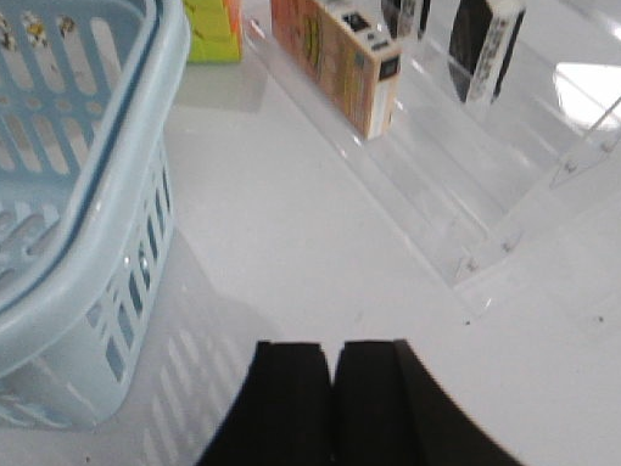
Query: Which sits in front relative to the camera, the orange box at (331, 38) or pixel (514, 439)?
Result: Pixel (514, 439) is closer.
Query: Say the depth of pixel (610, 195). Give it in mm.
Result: Looks like 451 millimetres.
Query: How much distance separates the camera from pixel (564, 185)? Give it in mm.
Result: Maybe 456 millimetres.
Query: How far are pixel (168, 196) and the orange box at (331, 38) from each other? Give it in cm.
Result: Roughly 17.1 centimetres.
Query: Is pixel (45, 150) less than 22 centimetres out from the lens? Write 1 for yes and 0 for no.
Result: 0
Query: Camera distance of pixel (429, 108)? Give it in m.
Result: Estimated at 0.497 metres.
